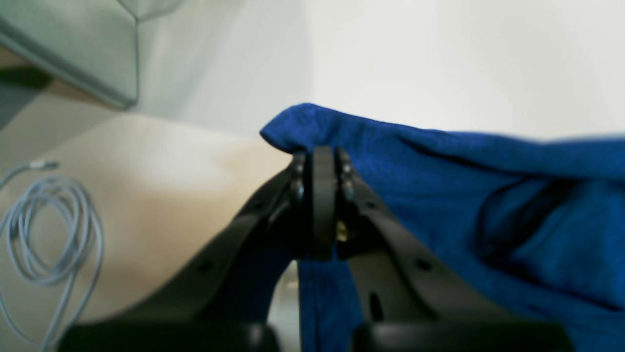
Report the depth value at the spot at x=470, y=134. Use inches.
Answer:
7.1
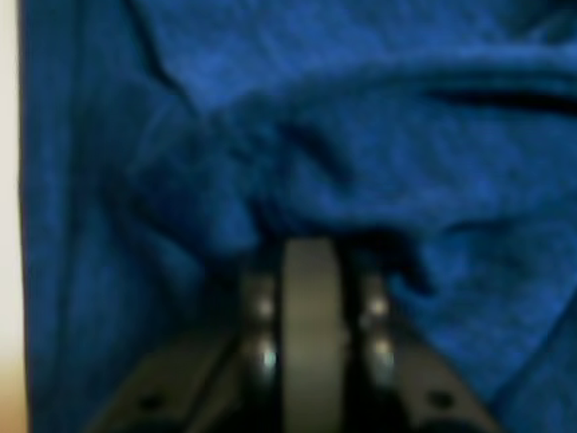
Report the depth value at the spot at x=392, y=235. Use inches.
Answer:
4.5
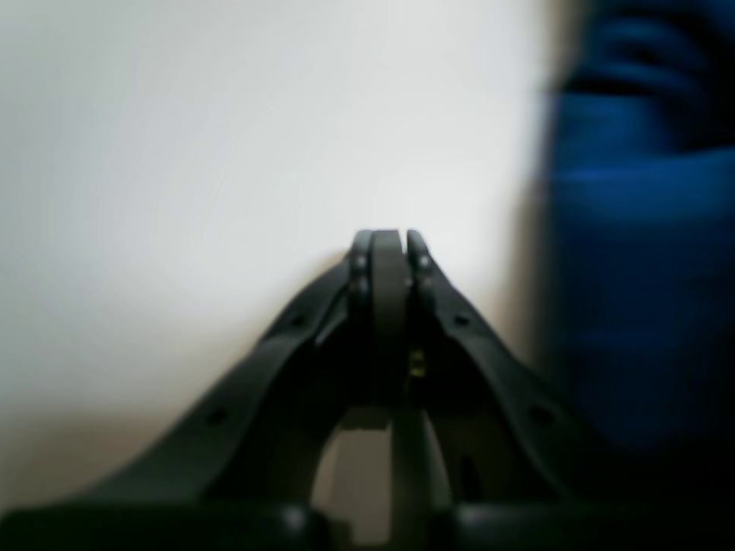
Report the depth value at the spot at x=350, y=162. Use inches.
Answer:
5.3
